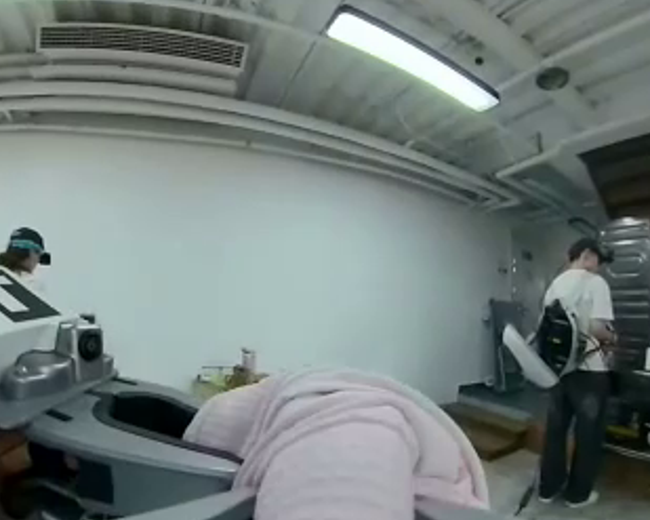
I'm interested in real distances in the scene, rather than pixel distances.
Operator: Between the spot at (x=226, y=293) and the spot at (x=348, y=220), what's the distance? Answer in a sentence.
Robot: A straight line from the spot at (x=226, y=293) to the spot at (x=348, y=220) would be 1.25 meters long.
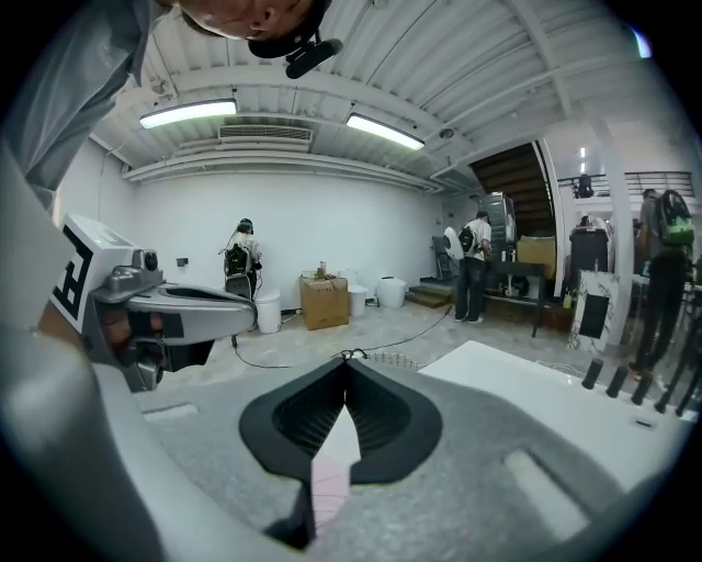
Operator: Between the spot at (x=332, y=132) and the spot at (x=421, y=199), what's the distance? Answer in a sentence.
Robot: A straight line from the spot at (x=332, y=132) to the spot at (x=421, y=199) would be 2.64 meters long.
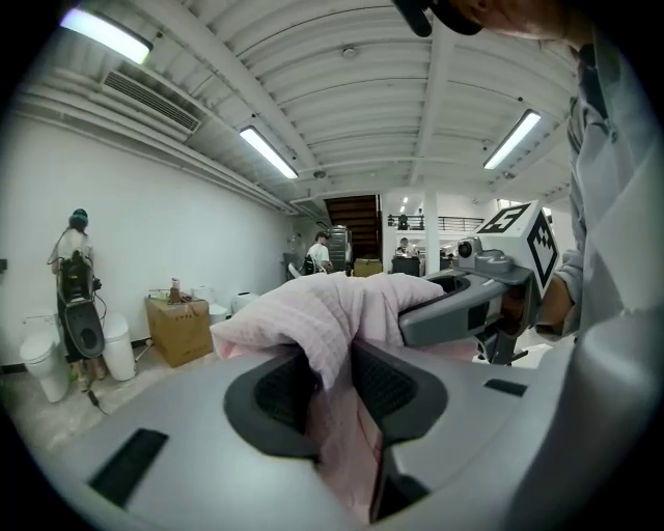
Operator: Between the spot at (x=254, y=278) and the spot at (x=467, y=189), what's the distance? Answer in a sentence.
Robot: A straight line from the spot at (x=254, y=278) to the spot at (x=467, y=189) would be 4.99 meters long.
